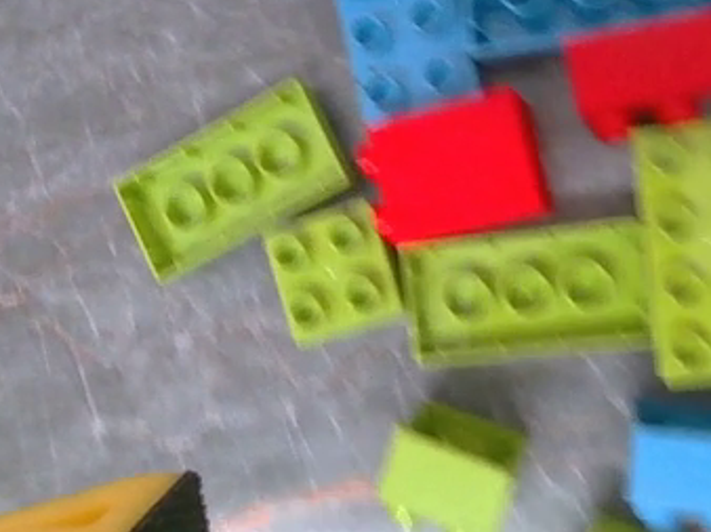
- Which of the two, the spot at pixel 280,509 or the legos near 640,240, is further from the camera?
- the spot at pixel 280,509
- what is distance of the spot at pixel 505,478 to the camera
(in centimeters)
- 20.1 centimeters
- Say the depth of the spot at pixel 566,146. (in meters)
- 0.220 meters
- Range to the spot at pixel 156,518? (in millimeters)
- 86 millimeters
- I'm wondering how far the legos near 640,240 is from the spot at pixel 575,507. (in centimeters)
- 7.7 centimeters
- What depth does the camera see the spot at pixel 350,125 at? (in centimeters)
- 23.9 centimeters
